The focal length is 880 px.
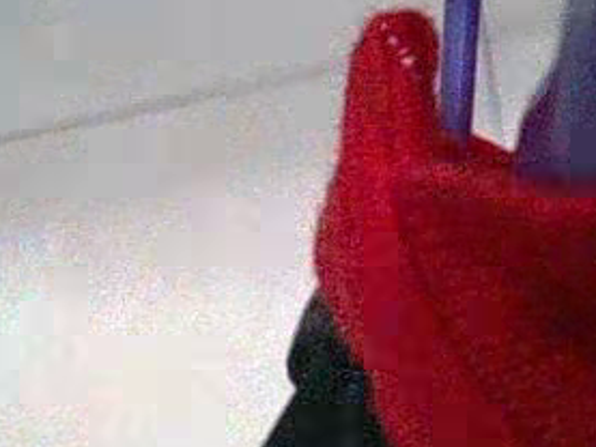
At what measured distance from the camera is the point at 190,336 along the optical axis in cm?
78.6

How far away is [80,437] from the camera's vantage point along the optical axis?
80.6 cm

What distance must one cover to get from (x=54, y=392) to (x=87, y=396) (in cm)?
3.3

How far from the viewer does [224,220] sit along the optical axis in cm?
79.1

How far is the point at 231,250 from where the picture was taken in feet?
2.58

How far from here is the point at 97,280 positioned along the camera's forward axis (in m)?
0.82

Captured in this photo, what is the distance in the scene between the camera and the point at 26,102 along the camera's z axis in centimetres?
86.5

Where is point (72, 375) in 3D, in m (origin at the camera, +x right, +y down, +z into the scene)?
(-0.204, 0.140, 0.816)

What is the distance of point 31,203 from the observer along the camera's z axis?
850 mm

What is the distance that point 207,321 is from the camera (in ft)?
2.57

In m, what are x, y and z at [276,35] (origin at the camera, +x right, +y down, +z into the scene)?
(-0.017, -0.170, 0.797)

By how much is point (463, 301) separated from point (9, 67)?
2.910 feet

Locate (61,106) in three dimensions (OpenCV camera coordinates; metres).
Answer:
(-0.223, -0.111, 0.853)

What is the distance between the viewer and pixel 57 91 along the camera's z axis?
85.7 cm

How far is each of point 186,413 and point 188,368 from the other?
3.9cm
